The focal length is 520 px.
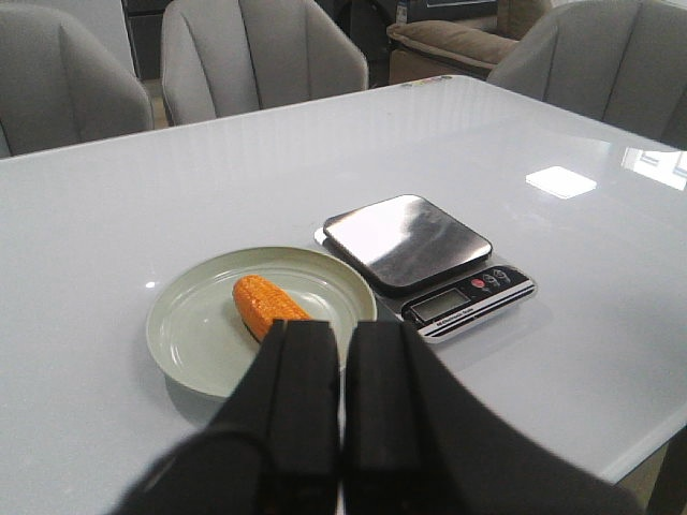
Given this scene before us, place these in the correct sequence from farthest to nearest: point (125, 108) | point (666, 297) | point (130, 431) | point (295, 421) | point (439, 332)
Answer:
1. point (125, 108)
2. point (666, 297)
3. point (439, 332)
4. point (130, 431)
5. point (295, 421)

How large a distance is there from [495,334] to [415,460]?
42.8 cm

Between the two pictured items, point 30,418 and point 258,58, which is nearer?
point 30,418

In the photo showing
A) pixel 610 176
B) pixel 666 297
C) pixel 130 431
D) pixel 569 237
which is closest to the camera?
pixel 130 431

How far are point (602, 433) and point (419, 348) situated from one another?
0.37 meters

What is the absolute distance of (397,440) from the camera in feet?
0.26

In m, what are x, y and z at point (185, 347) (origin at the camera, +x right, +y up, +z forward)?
(-0.134, -0.096, 0.445)

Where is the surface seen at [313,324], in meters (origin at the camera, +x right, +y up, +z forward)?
(-0.006, -0.019, 0.107)

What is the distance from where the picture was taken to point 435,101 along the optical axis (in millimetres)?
1021

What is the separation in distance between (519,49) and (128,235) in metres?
0.89

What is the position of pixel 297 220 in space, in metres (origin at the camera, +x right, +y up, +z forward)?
(-0.057, 0.016, 0.643)

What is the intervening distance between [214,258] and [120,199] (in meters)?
0.24

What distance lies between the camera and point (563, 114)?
96.3 centimetres

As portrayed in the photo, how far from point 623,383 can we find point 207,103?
3.226ft

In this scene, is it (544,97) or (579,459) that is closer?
(579,459)

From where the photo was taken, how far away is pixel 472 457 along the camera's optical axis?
6.7 cm

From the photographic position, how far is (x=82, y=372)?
17.11 inches

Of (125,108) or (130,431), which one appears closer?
(130,431)

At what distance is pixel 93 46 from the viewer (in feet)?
3.32

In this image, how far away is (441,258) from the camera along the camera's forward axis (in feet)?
1.69

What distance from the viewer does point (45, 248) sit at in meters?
0.59

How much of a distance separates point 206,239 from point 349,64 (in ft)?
2.45

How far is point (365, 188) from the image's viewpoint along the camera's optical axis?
71.8cm
